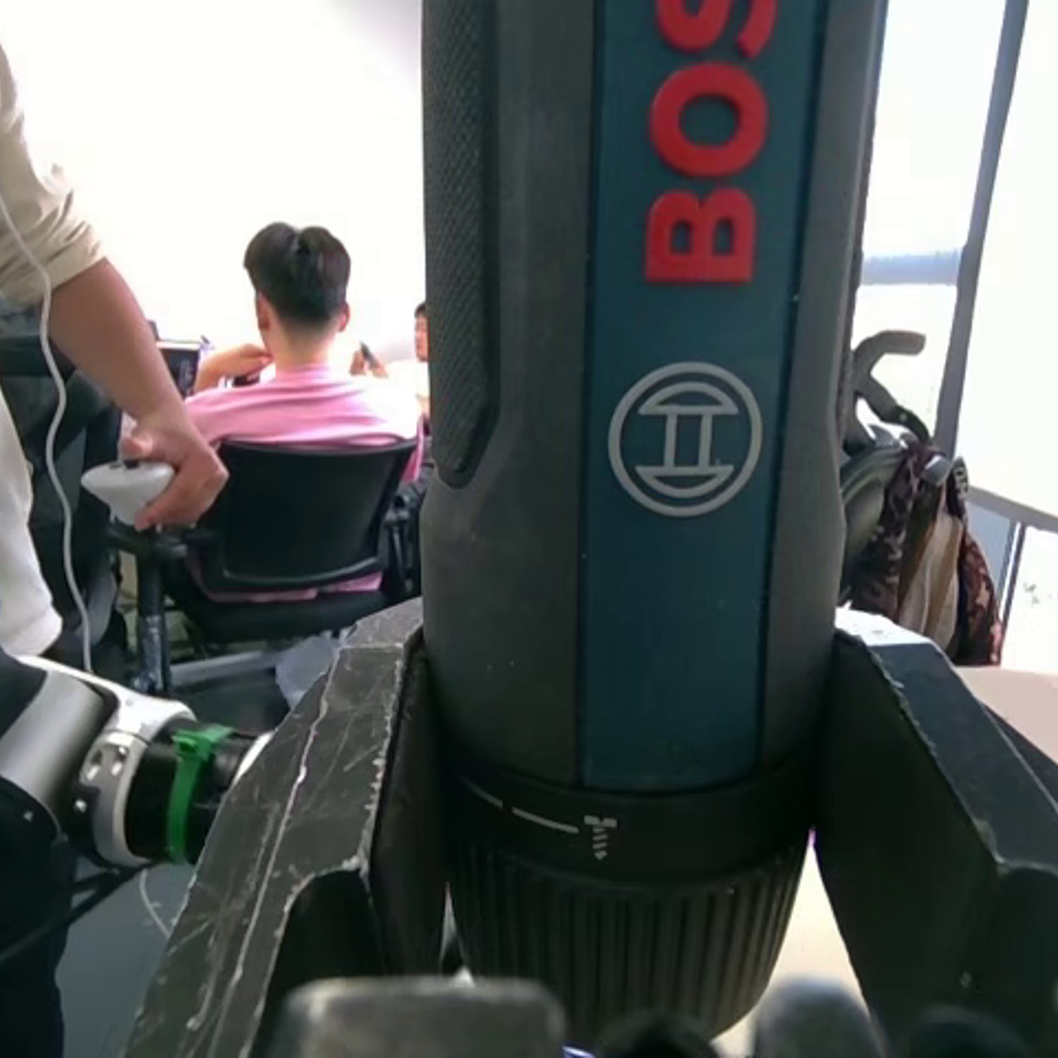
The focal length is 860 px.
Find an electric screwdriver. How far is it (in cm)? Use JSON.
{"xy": [649, 164], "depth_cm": 5.9}
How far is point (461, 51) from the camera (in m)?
0.063
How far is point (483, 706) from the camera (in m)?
0.075
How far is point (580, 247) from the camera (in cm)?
6.1
